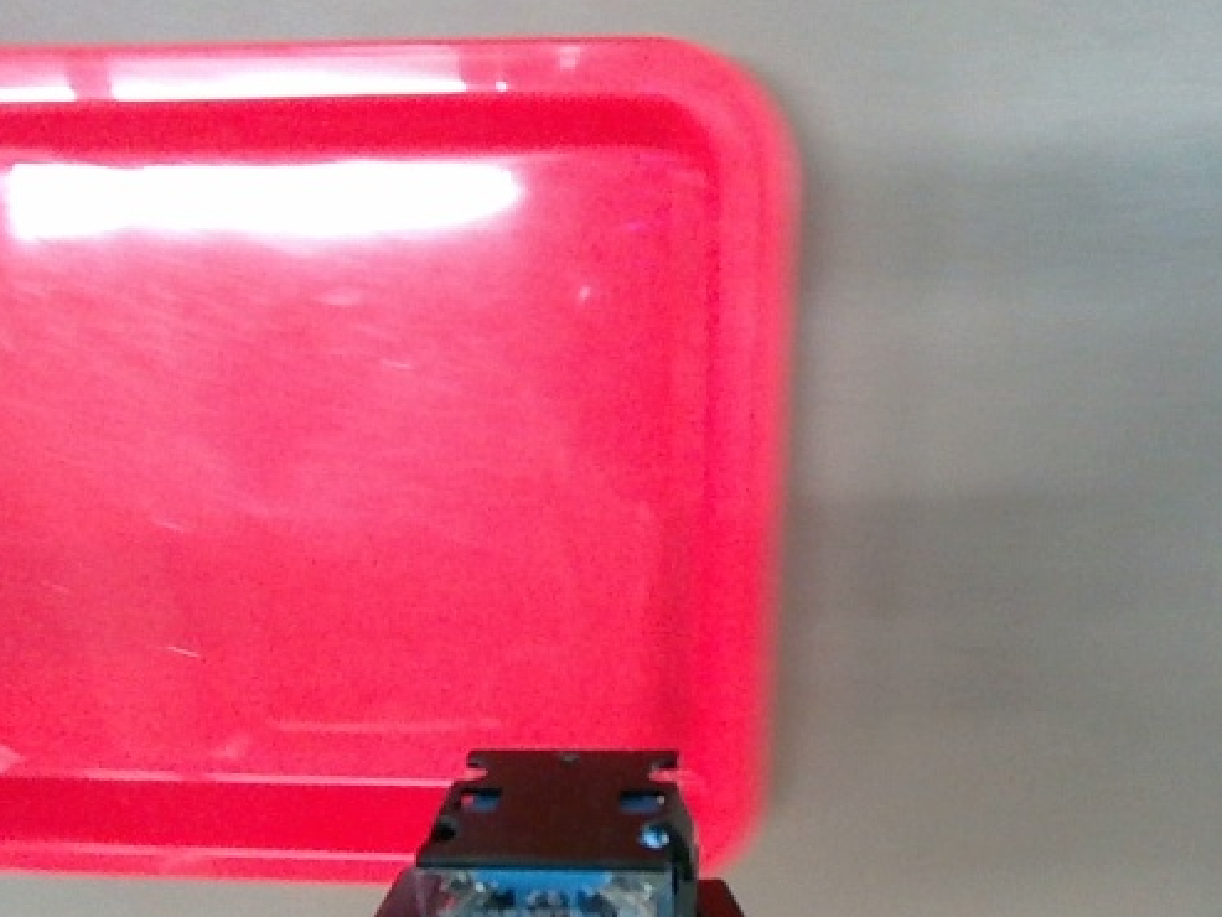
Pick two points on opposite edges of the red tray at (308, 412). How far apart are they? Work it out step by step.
Actual size ≈ 26.3 cm
Edge pixels: (309, 48), (309, 878)
Size in pixels = 878 - 48 = 830 px
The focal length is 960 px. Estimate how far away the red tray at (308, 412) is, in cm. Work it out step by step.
Depth = focal length · actual size / size in pixels = 960 · 26.3 / 830 = 30.4 cm
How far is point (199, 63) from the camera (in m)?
0.243
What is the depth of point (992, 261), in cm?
28.3
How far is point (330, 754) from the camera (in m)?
0.357
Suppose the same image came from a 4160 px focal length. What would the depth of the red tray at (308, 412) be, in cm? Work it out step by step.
Depth = focal length · actual size / size in pixels = 4160 · 26.3 / 830 = 131.8 cm
